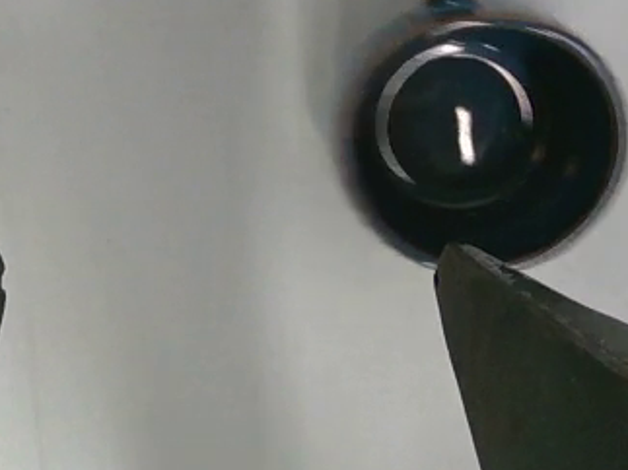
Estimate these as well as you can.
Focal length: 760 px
**Question:** For alignment with the dark blue mug at 487,140, what lateral step should the arm take? Reply in plain English.
**Answer:** 91 mm right to line up with the dark blue mug at 487,140.

**Question:** tcp to the dark blue mug at 487,140 along the approach axis, how far
Tell me briefly.
**Answer:** Approx. 91 mm.

